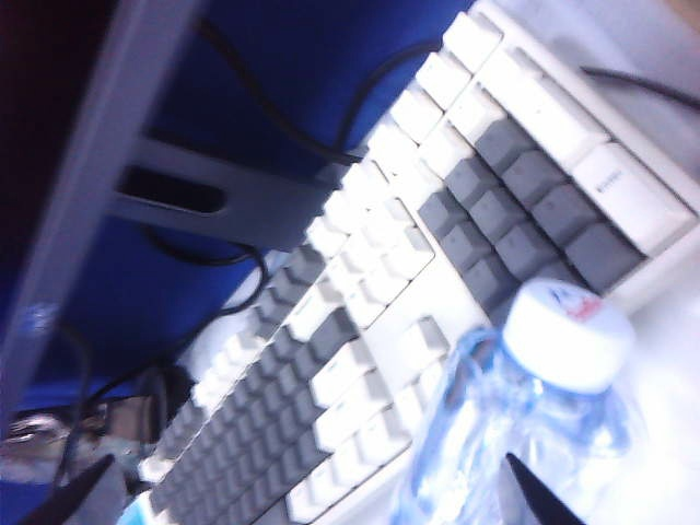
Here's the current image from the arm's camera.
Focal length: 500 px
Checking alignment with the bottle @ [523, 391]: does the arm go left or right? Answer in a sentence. Measured against the claw, the bottle @ [523, 391] lies right.
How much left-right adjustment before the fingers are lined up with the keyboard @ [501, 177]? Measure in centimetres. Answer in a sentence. The horizontal offset in the image from the tool tip to the keyboard @ [501, 177] is 6.5 centimetres right.
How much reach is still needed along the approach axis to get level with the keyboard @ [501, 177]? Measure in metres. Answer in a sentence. Along where the gripper points, the separation between its tips and the keyboard @ [501, 177] is 0.128 metres.
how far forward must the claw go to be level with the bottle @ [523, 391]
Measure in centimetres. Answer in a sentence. Along the gripper's pointing direction, the bottle @ [523, 391] lies ahead of the fingertips by 4.8 centimetres.
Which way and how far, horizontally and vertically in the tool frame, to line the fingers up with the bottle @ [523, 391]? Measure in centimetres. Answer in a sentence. The alignment correction needed for the bottle @ [523, 391] in the gripper's frame is 5.9 centimetres right and 3.2 centimetres down.
